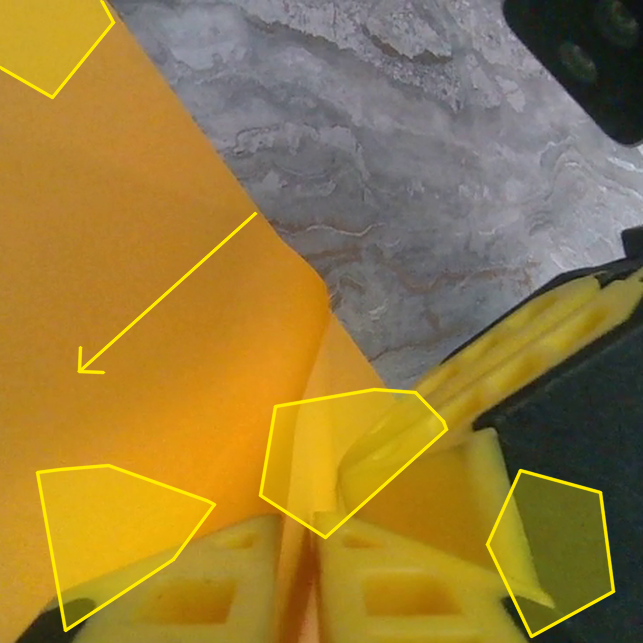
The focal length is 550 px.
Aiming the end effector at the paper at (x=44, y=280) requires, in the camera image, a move up.
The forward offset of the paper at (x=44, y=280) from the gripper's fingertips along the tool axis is 3.0 centimeters.
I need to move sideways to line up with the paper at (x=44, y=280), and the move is 4.8 centimeters to the left.
